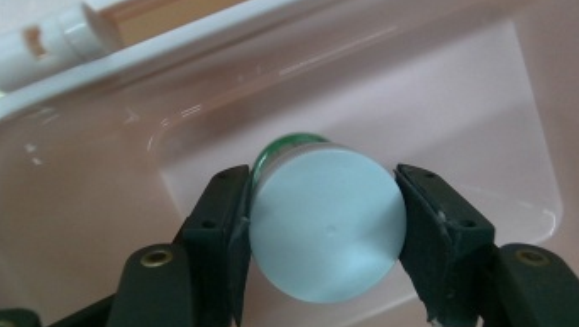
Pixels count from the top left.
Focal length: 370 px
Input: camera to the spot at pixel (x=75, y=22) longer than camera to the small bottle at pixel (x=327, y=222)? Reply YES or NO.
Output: NO
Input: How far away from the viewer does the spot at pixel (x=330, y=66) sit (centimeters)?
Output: 19.0 cm
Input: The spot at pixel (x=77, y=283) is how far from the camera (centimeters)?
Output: 9.6 cm
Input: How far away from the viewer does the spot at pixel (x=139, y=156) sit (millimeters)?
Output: 183 mm
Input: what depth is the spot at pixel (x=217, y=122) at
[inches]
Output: 7.4 in
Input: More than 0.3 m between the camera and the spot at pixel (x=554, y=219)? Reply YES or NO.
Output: NO
